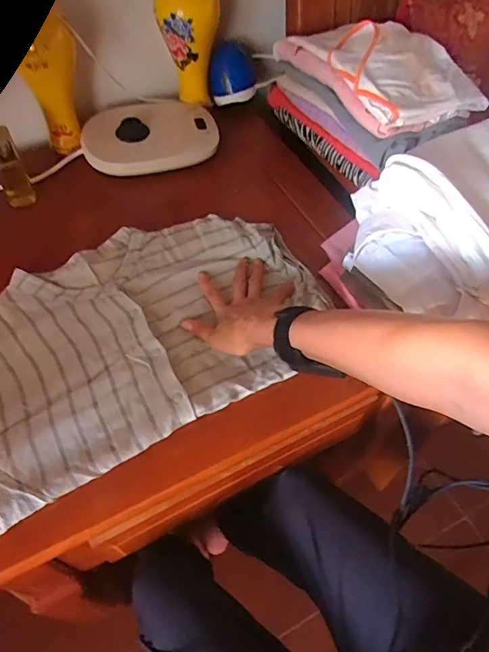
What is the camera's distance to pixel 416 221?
524mm

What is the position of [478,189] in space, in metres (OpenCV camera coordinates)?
(0.233, -0.135, 0.483)

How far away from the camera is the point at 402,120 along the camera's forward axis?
2.004 ft

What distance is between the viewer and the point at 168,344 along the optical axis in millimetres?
584

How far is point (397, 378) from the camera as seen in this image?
36.7 cm

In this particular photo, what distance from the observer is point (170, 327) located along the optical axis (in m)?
0.599

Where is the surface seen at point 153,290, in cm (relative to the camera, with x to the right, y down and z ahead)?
(-12.3, -4.8, 64.6)

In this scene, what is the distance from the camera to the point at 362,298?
0.602 m

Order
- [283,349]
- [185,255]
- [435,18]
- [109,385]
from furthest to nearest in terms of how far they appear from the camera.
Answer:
[435,18] → [185,255] → [109,385] → [283,349]

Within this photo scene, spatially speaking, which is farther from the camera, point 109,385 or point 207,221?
point 207,221

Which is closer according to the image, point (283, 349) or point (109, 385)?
point (283, 349)

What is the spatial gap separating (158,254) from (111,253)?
2.55 inches

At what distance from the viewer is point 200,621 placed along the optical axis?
47.8 cm

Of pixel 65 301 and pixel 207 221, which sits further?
pixel 207 221

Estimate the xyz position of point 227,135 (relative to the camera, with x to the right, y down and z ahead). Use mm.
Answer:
(-30, -333, 855)

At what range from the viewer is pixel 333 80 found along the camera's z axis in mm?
659

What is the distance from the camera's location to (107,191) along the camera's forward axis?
0.787 meters

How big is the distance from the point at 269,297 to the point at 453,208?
0.824ft

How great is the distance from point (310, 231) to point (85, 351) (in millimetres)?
375

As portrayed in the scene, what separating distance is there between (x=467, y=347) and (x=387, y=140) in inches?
15.58

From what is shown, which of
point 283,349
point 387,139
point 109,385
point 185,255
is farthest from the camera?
point 185,255

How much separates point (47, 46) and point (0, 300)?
0.353 m

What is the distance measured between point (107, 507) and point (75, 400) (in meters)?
0.131
